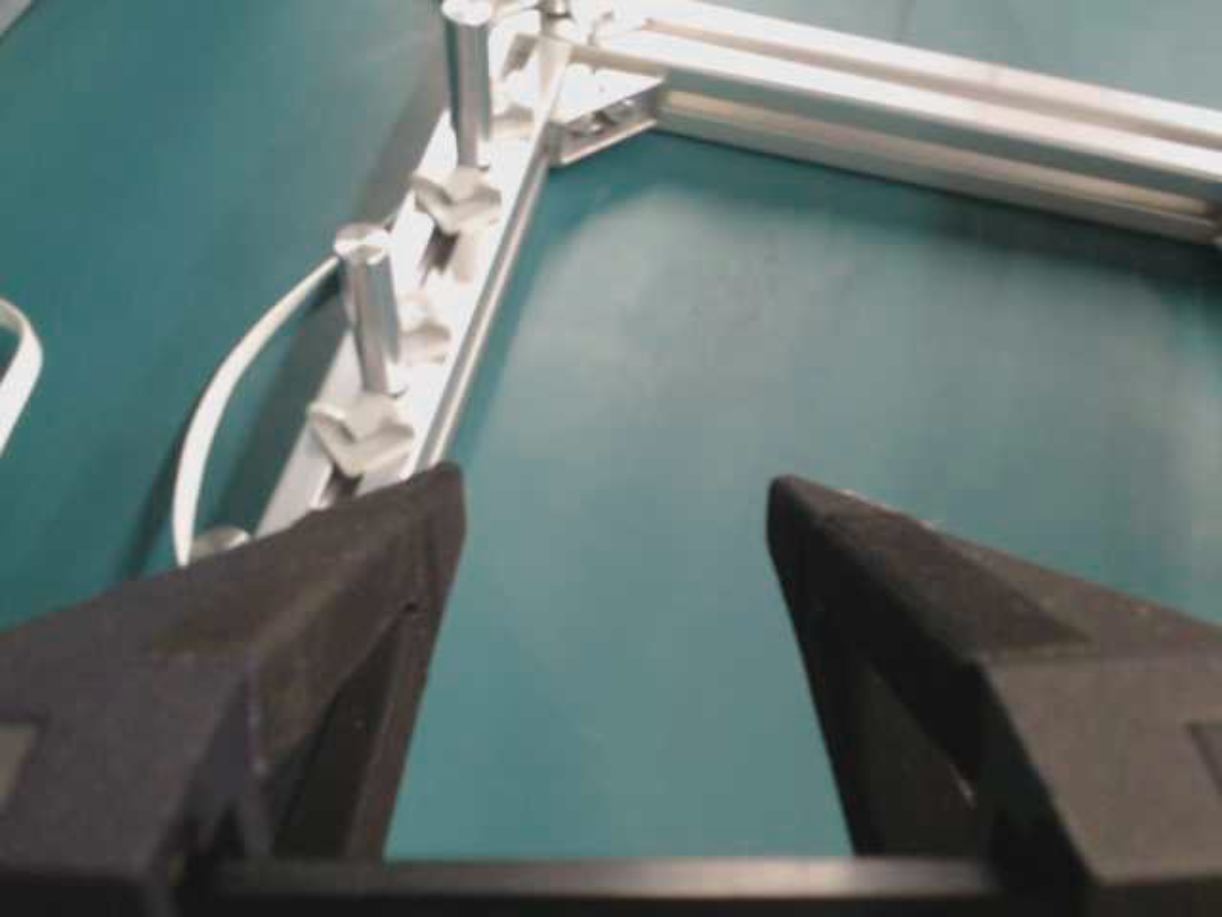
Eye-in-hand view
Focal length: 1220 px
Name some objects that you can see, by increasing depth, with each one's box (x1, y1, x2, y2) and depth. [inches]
1. metal cylindrical peg: [334, 224, 403, 395], 10.6 in
2. metal cylindrical peg: [441, 0, 495, 168], 12.2 in
3. silver aluminum rail: [258, 32, 569, 535], 12.8 in
4. white cable: [172, 256, 338, 565], 12.9 in
5. metal corner bracket: [258, 0, 1222, 535], 14.5 in
6. silver aluminum rail: [575, 0, 1222, 243], 14.7 in

